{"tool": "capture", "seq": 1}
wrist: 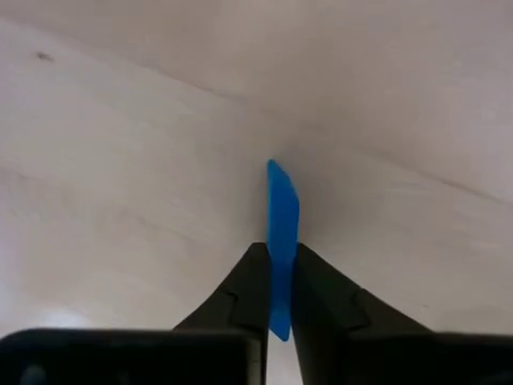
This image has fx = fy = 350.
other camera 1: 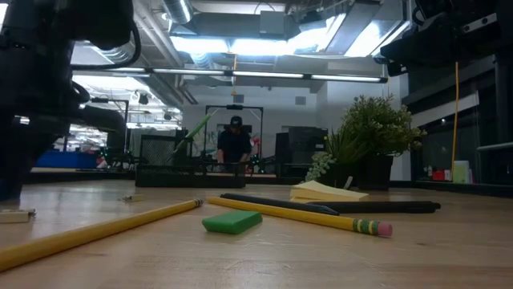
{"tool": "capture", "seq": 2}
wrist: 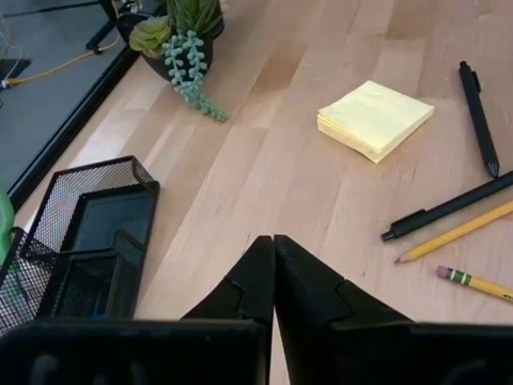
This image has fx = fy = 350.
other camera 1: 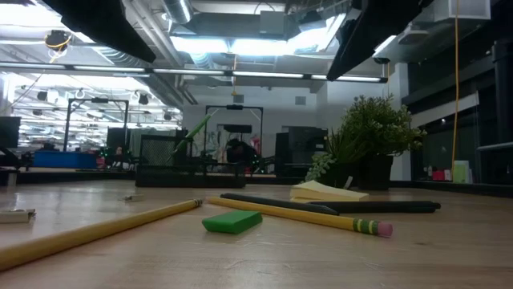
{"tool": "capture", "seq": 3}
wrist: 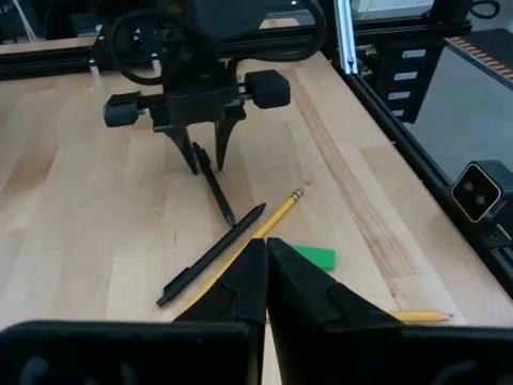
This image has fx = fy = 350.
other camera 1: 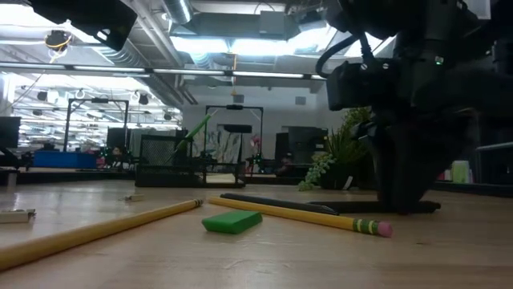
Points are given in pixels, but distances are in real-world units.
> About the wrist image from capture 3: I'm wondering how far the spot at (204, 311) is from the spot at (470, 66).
About 304.3 centimetres.
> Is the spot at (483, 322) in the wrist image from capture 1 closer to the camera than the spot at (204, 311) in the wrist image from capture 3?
No.
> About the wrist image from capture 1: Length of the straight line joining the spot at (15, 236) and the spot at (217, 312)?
About 9.9 centimetres.
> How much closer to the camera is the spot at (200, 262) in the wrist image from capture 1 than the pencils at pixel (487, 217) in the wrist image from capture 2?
15.6 centimetres.
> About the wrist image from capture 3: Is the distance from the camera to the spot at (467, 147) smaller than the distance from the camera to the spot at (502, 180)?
No.
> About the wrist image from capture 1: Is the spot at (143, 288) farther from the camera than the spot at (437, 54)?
Yes.
